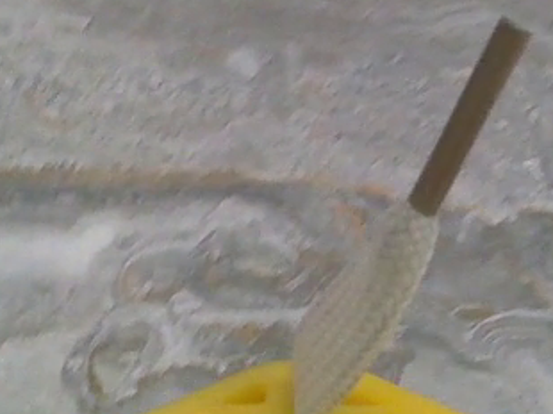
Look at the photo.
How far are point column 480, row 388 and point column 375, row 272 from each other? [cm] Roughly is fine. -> 18 centimeters
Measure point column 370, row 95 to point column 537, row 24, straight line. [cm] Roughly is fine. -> 8 centimeters
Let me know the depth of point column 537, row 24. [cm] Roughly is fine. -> 27 centimeters
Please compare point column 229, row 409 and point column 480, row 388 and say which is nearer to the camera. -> point column 229, row 409
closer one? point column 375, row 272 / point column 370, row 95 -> point column 375, row 272
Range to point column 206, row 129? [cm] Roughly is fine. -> 22 centimeters
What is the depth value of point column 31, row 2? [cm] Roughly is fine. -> 21 centimeters
